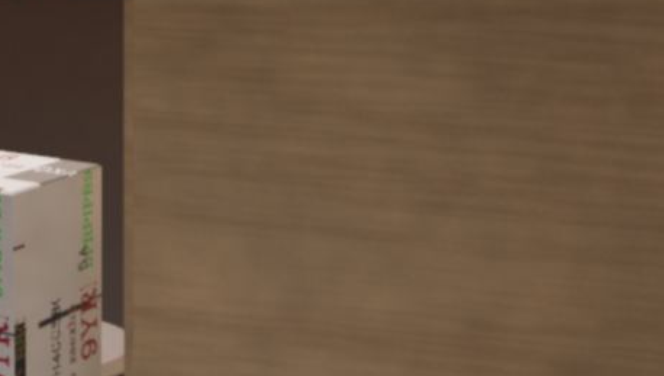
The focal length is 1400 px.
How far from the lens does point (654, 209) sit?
425 mm

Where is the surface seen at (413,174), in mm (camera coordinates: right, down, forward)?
(26, -4, 441)

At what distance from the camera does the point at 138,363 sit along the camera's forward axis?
1.567 ft

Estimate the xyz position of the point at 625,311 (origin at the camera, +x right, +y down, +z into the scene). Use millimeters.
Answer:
(90, 38, 434)

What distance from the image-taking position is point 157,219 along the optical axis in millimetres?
465

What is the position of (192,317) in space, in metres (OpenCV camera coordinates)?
(-0.047, 0.043, 0.469)

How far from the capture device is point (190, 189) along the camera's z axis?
46.0 centimetres

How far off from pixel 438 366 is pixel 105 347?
0.161 m

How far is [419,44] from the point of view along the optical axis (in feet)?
1.415

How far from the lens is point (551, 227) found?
43.4 cm

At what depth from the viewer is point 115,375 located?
53.7cm

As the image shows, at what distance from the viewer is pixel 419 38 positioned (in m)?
0.431

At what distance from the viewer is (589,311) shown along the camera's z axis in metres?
0.437
